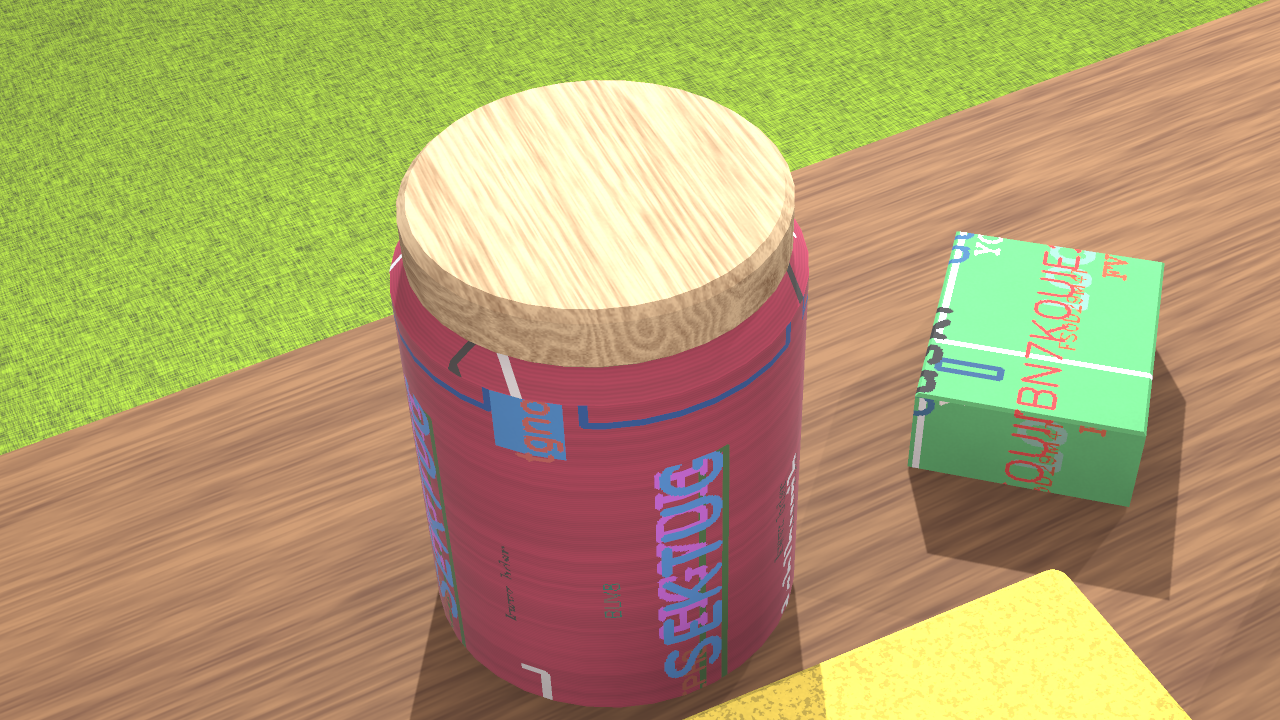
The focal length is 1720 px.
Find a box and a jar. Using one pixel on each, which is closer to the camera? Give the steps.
Box: at (1039, 368), depth ≈ 45.2 cm
Jar: at (605, 385), depth ≈ 33.6 cm
Depths: 33.6 < 45.2
Closer to the camera: jar
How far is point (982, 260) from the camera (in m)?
0.485
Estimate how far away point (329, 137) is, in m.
2.132
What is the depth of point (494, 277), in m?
0.334
